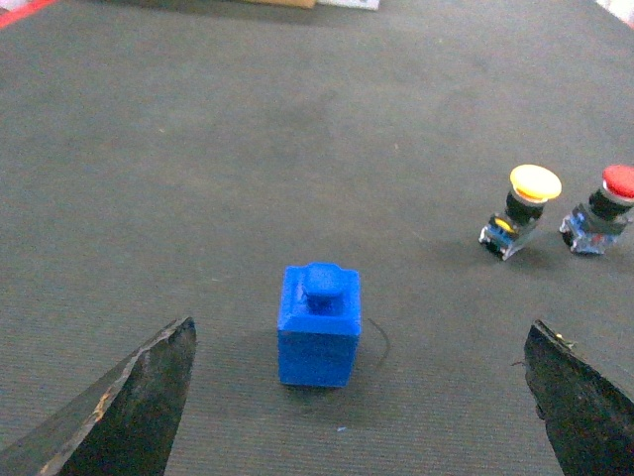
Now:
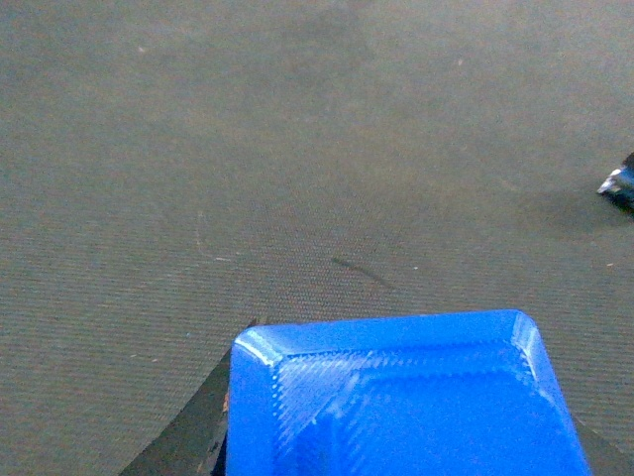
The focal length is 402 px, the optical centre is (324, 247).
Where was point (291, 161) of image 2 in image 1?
[267, 215]
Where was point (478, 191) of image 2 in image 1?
[396, 239]
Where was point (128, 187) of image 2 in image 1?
[151, 231]
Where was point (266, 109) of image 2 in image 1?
[251, 178]
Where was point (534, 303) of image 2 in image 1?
[422, 311]
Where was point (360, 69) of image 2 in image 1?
[322, 150]
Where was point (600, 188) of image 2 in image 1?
[480, 239]
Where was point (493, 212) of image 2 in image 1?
[404, 253]
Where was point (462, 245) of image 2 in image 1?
[379, 274]
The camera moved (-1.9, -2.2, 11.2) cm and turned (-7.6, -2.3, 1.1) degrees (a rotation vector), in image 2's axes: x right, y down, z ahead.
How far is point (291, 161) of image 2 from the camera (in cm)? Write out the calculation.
Match in image 1: (267, 215)
Lens distortion: small
Without the rotation = (267, 215) rotated by (7.6, 2.3, -1.1) degrees = (281, 162)
Shift in x = 281 − 291 = -10 px
Pixels from centre = 281 − 324 = -43 px
Depth = (focal length × move right − pixels from centre × move ahead) / shift = (402 × (-1.9) − (-43) × 11.2) / (-10) = (-763.8 − (-481.6)) / (-10) = -282.2 / (-10) = 28.2 cm
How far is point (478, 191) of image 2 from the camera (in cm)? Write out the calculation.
Match in image 1: (396, 239)
Lens distortion: small
Without the rotation = (396, 239) rotated by (7.6, 2.3, -1.1) degrees = (413, 183)
Shift in x = 413 − 478 = -65 px
Pixels from centre = 413 − 324 = 89 px
Depth = (focal length × move right − pixels from centre × move ahead) / shift = (402 × (-1.9) − 89 × 11.2) / (-65) = (-763.8 − 996.8) / (-65) = -1760.6 / (-65) = 27.1 cm
